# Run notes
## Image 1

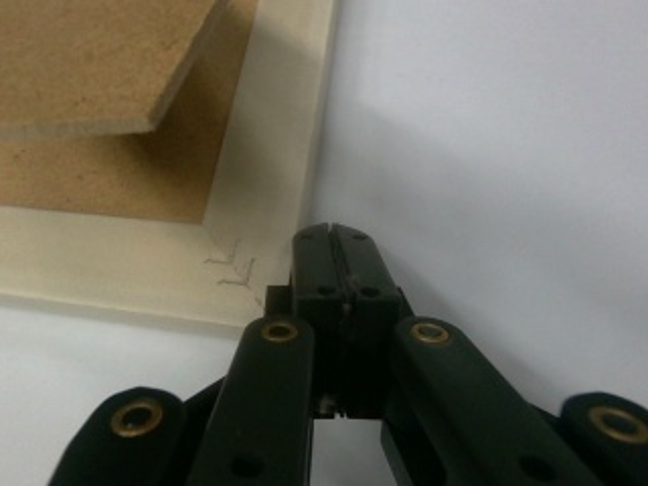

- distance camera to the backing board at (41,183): 0.14 m
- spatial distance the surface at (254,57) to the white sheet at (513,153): 0.10 m
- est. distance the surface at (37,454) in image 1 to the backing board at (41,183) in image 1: 0.09 m
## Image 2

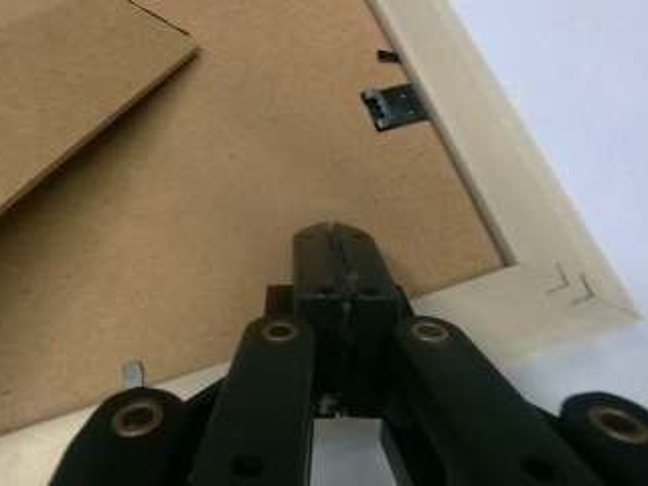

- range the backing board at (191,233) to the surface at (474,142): 0.10 m
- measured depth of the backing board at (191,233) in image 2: 0.13 m
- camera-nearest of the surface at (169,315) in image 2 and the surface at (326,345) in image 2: The surface at (326,345) in image 2
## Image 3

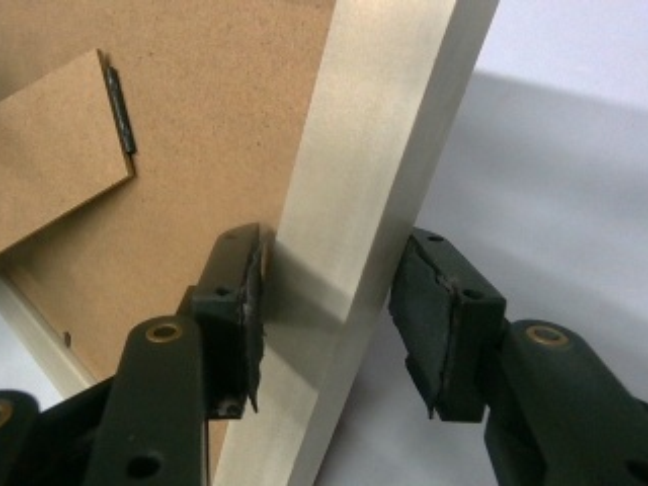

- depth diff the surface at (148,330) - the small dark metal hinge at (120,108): -0.09 m
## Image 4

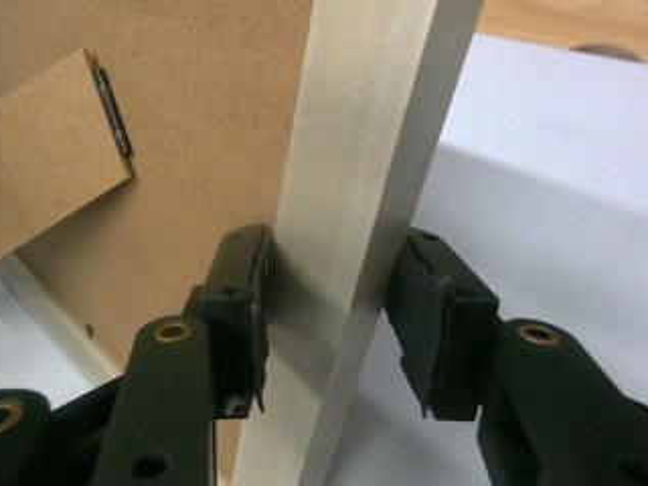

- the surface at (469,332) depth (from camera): 0.08 m
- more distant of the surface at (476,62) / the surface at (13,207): The surface at (476,62)
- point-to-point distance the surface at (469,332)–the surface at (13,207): 0.18 m
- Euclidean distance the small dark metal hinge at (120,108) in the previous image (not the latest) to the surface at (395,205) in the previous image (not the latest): 0.12 m
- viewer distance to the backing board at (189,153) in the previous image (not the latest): 0.13 m
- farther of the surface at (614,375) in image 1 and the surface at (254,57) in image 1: The surface at (254,57) in image 1
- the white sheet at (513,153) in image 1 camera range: 0.15 m
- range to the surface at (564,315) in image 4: 0.20 m
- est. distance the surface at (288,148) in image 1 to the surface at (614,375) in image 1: 0.11 m
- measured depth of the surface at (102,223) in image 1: 0.13 m
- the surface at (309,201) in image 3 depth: 0.09 m
